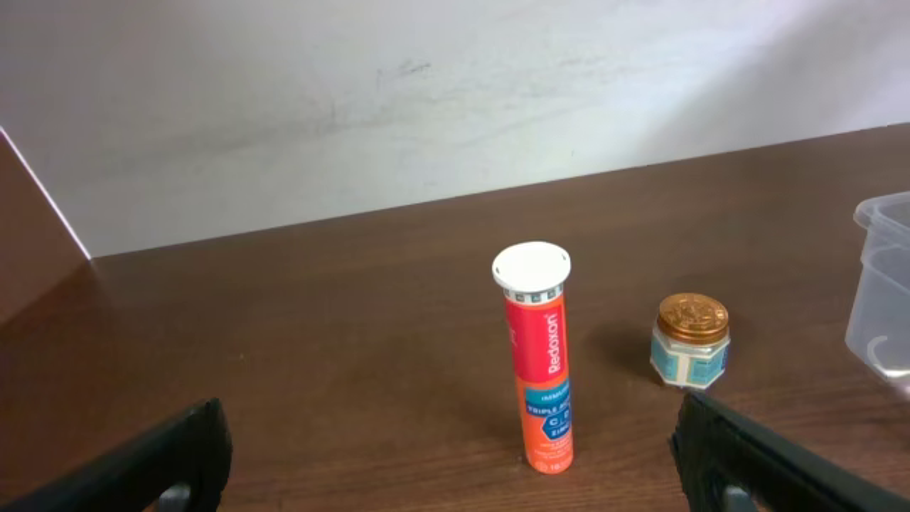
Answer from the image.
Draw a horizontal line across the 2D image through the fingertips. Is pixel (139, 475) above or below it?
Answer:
below
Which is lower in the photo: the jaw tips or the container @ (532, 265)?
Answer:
the jaw tips
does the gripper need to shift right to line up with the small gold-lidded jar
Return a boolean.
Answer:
true
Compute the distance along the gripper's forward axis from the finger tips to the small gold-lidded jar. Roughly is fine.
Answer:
~153 millimetres
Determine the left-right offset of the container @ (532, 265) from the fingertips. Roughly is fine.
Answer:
right by 33 millimetres
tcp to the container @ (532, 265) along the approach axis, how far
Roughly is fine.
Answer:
~107 millimetres
